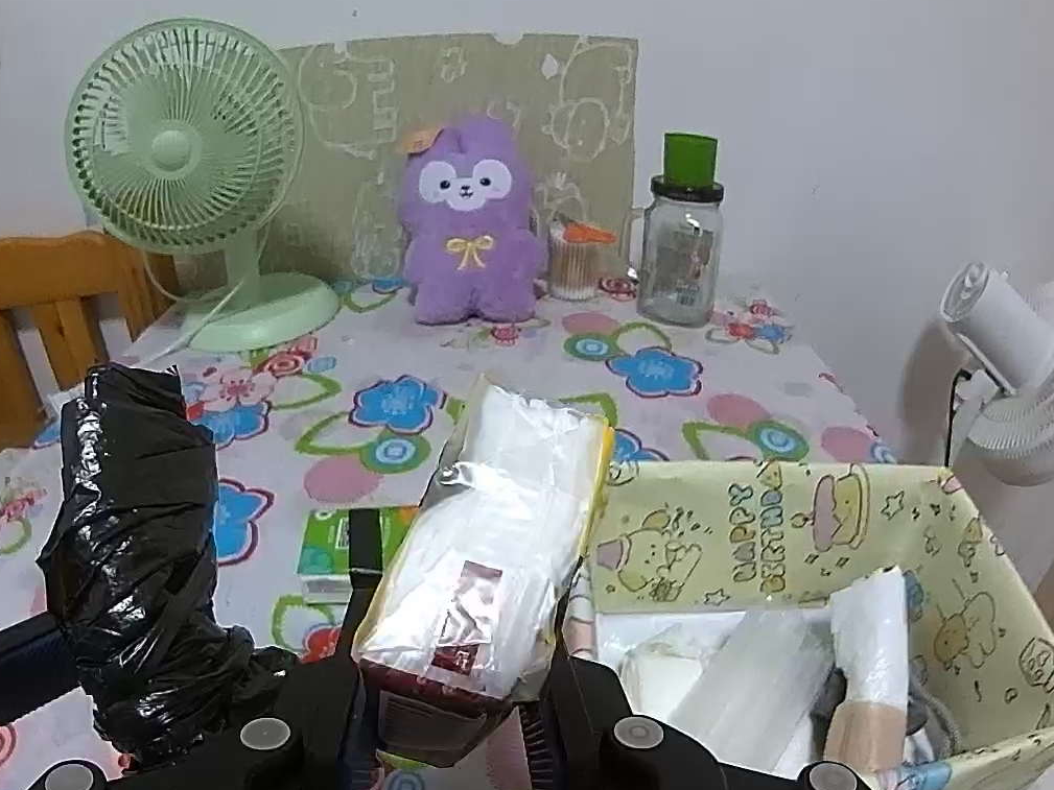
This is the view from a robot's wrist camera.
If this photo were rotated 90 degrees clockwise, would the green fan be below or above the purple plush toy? above
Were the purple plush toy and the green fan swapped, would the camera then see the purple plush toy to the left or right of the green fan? left
